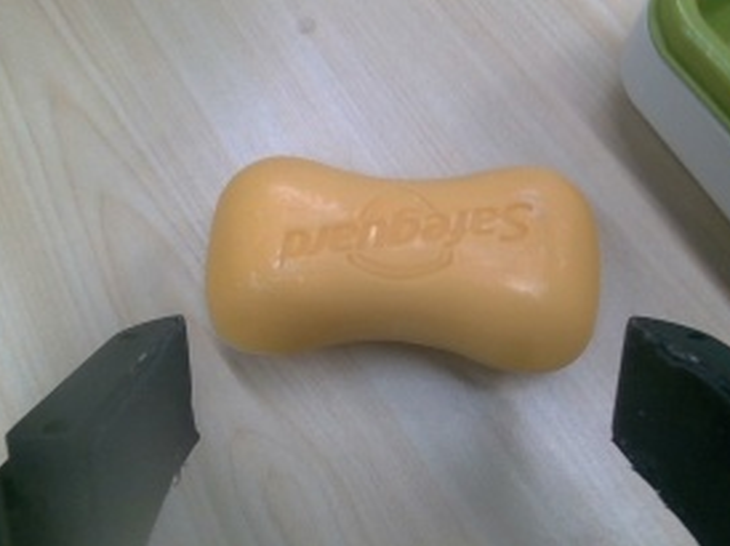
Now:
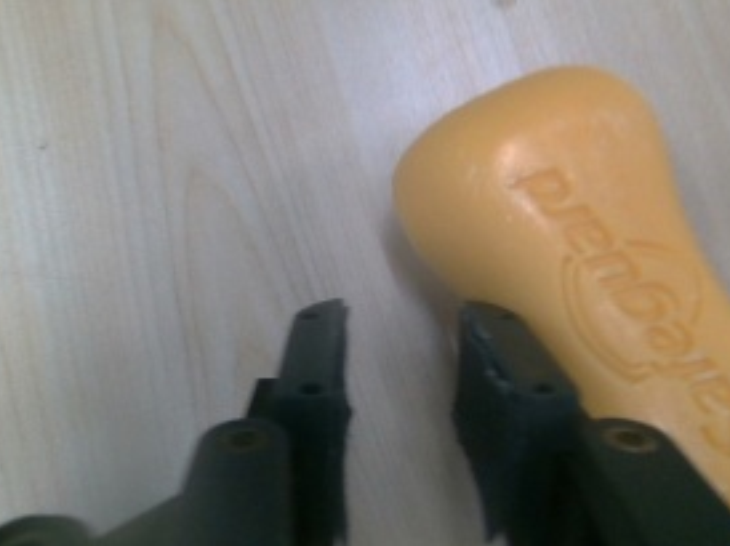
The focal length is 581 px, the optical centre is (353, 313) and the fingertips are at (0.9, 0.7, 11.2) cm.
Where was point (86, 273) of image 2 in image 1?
[28, 293]
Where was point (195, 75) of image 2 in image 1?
[90, 129]
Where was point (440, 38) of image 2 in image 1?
[268, 62]
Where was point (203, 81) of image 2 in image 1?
[97, 131]
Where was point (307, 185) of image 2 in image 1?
[193, 183]
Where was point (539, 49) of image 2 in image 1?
[341, 55]
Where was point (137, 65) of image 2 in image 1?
[42, 132]
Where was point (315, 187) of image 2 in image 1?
[200, 184]
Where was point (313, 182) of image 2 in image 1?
[197, 181]
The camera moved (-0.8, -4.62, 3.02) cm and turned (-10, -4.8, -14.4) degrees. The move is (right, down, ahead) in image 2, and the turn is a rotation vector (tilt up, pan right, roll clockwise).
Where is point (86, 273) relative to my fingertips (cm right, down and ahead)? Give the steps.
In image 1: (28, 293)
Lens distortion: small
Without the rotation = (28, 293) rotated by (10, 4.8, 14.4) degrees = (107, 119)
Parallax in y = 119 - 273 = -154 px
Pixels from centre = 119 - 313 = -194 px
Depth = (focal length * move down - pixels from centre * move ahead) / parallax = (581 * (-4.62) - (-194) * 3.02) / (-154) = (-2684.22 - (-585.88)) / (-154) = -2098.34 / (-154) = 13.6 cm
Right of the camera = (x - centre x) * depth / focal length = (86 - 353) * 13.6 / 581 = -6.2 cm
Down from the camera = (y - centre y) * depth / focal length = (273 - 313) * 13.6 / 581 = -0.9 cm
Offset = (right, down, depth) - fingertips = (-6.2, -0.9, 13.6) - (0.9, 0.7, 11.2) = (-7.1, -1.6, 2.4) cm
Is that point where the fingertips would close? no
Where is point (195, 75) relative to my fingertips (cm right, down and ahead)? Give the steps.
In image 1: (90, 129)
Lens distortion: small
Without the rotation = (90, 129) rotated by (10, 4.8, 14.4) degrees = (196, -40)
Parallax in y = -40 - 75 = -115 px
Pixels from centre = -40 - 313 = -353 px
Depth = (focal length * move down - pixels from centre * move ahead) / parallax = (581 * (-4.62) - (-353) * 3.02) / (-115) = (-2684.22 - (-1066.06)) / (-115) = -1618.16 / (-115) = 14.1 cm
Right of the camera = (x - centre x) * depth / focal length = (195 - 353) * 14.1 / 581 = -3.8 cm
Down from the camera = (y - centre y) * depth / focal length = (75 - 313) * 14.1 / 581 = -5.8 cm
Offset = (right, down, depth) - fingertips = (-3.8, -5.8, 14.1) - (0.9, 0.7, 11.2) = (-4.7, -6.5, 2.9) cm
Is that point where the fingertips would close? no
